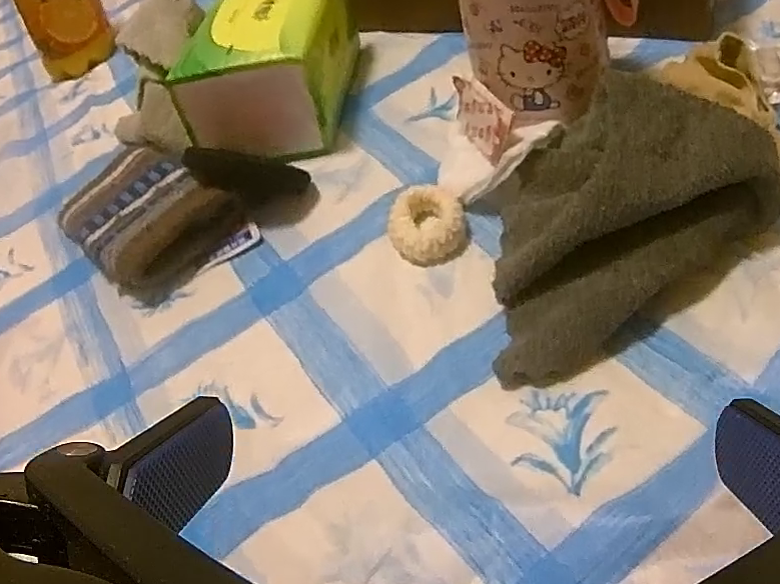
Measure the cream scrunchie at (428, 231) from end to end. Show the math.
Real size ≈ 4.4 cm
Opposite edges: (387, 225), (467, 225)
Size in the image = 467 - 387 = 80 px
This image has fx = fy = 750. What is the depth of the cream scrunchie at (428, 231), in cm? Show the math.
Depth = focal length · real size / size in the image = 750 · 4.4 / 80 = 41.3 cm
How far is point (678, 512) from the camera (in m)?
0.264
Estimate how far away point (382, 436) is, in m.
0.321
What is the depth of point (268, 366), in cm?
36.4
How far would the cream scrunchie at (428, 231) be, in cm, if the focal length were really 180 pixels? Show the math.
Depth = focal length · real size / size in the image = 180 · 4.4 / 80 = 9.9 cm
